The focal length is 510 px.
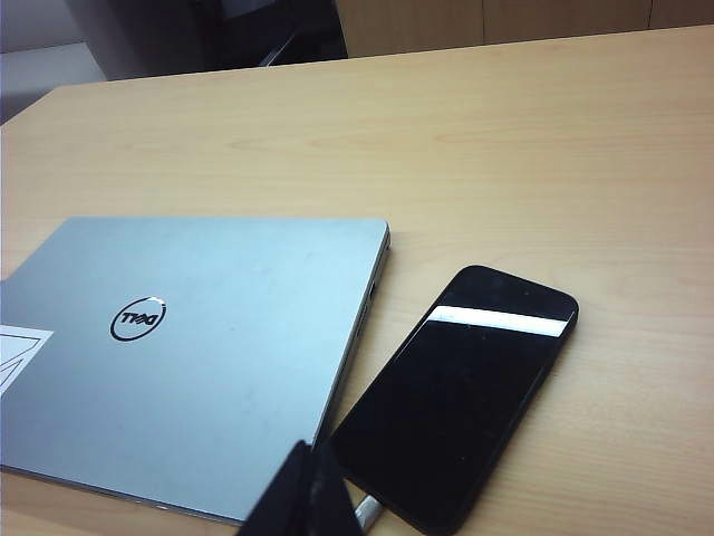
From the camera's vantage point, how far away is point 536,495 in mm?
243

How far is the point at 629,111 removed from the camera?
0.469m

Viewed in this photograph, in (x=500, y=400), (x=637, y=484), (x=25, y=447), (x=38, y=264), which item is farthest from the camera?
(x=38, y=264)

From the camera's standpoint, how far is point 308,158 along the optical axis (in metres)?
0.525

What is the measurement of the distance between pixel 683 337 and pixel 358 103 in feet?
1.400

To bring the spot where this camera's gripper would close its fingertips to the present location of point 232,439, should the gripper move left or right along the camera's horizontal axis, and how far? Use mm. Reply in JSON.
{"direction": "left", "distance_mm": 63}

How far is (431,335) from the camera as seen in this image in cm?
31.2

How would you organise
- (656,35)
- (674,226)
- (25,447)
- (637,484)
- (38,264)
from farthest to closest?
(656,35) → (38,264) → (674,226) → (25,447) → (637,484)

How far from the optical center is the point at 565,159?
1.427 ft

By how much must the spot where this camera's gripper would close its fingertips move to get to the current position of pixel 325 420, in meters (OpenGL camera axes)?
(-0.012, -0.048, -0.185)

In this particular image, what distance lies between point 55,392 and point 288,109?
1.357 ft

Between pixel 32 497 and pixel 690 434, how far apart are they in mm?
361

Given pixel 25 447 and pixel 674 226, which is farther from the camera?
pixel 674 226

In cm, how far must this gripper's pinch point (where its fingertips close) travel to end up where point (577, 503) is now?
19.3

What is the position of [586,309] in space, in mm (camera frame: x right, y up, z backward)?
(138, -27, -316)

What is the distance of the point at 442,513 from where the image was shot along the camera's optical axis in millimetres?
238

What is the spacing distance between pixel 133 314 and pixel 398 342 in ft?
0.640

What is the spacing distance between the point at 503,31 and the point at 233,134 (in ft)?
4.781

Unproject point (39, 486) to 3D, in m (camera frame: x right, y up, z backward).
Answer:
(-0.193, -0.131, -0.302)

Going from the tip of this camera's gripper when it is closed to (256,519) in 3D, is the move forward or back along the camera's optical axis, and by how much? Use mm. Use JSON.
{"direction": "back", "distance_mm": 18}

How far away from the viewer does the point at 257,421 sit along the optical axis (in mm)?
283

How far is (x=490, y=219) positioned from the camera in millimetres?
397

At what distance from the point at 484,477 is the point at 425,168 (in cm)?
29.4

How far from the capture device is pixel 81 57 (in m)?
2.229

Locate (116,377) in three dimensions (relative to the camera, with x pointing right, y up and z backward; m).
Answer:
(-0.159, -0.072, -0.328)

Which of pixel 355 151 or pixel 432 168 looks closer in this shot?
pixel 432 168

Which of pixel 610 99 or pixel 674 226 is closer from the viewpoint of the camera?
pixel 674 226
